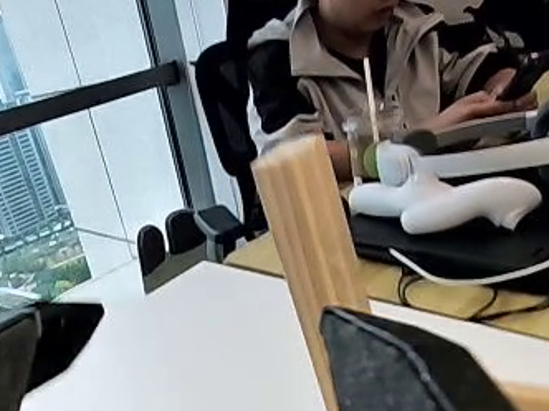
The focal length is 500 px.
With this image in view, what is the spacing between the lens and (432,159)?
674 millimetres

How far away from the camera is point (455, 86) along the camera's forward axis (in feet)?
4.196

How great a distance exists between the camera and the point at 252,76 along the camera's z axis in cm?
117.8

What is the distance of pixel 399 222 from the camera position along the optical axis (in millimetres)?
681

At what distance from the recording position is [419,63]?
123.0cm

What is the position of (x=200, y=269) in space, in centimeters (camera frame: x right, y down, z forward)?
(-10.1, 8.9, 69.4)

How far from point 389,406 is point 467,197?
1.879 feet

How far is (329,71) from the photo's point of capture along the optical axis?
3.746 feet

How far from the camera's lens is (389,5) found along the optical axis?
45.42 inches

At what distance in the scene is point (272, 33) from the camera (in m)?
1.176

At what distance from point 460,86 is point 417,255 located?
77.4 centimetres

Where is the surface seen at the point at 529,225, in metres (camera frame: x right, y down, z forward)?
(0.271, 0.027, 0.611)

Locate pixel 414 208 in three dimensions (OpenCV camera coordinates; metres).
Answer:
(0.159, 0.007, 0.634)

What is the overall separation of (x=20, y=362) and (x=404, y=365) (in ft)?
0.210

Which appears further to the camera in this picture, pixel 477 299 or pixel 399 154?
pixel 399 154

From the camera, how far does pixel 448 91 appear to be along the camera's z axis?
4.181 feet

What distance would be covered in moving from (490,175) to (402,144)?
11.5 centimetres

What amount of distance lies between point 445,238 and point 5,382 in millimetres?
588

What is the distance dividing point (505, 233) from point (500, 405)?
1.909 feet
